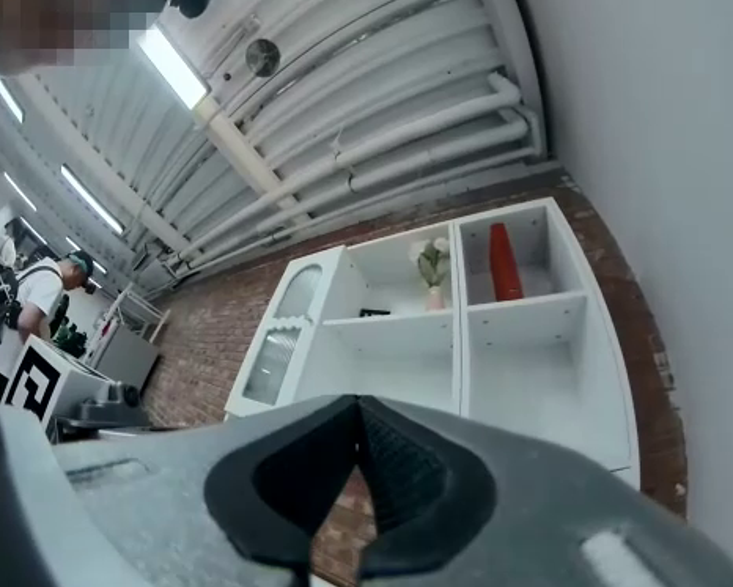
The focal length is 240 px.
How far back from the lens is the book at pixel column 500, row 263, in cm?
54.3 cm
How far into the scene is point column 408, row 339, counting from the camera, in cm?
68.3 cm
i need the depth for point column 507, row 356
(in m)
0.623 m
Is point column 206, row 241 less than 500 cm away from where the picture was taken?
Yep
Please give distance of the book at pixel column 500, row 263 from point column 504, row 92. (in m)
0.914 m
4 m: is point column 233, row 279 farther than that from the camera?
Nope
